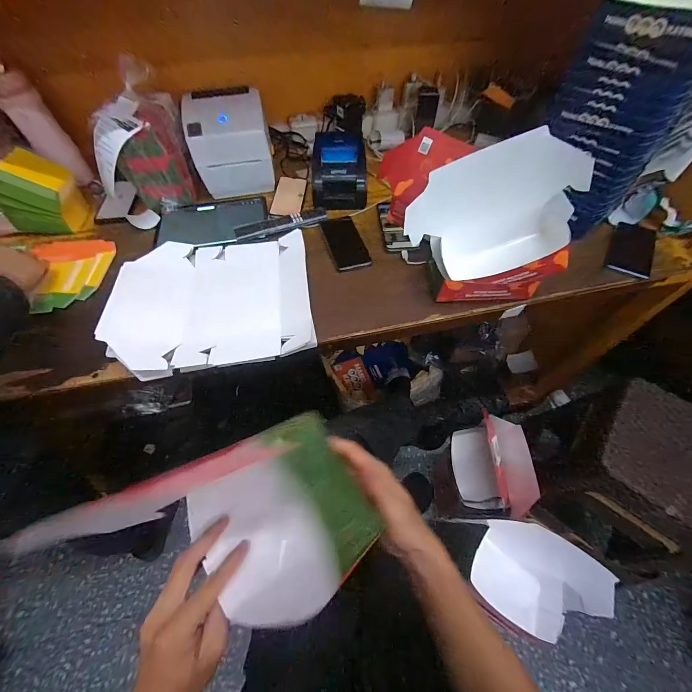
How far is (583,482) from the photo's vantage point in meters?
1.02

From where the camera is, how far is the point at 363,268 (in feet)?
2.05

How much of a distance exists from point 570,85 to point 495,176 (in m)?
0.23

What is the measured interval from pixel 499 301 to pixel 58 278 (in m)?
0.86

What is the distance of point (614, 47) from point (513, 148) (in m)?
0.22

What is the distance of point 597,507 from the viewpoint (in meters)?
1.00

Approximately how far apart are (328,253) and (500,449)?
66.4 cm

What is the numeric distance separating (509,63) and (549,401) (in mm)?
1056

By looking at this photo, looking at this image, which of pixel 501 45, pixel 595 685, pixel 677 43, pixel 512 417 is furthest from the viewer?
pixel 512 417

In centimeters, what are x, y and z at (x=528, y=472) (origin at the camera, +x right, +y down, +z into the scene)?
(44.1, 30.6, 73.1)

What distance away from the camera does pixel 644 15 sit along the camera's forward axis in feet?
1.40

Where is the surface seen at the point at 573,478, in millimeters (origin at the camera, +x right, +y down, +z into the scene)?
(802, 467, 1062)

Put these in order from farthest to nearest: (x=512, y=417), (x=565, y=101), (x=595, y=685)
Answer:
(x=512, y=417) > (x=595, y=685) > (x=565, y=101)

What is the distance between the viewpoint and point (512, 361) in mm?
1225

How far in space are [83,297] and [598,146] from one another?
3.269 feet

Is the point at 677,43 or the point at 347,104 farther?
the point at 347,104

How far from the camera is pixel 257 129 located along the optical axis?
0.66 metres

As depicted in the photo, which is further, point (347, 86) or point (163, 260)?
point (347, 86)

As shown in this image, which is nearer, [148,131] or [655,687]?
[148,131]

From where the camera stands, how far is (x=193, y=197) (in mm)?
736

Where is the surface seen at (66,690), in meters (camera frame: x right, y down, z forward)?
(-0.803, 0.991, 0.867)

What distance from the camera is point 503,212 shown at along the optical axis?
535mm

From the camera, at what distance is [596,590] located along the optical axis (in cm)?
57.8
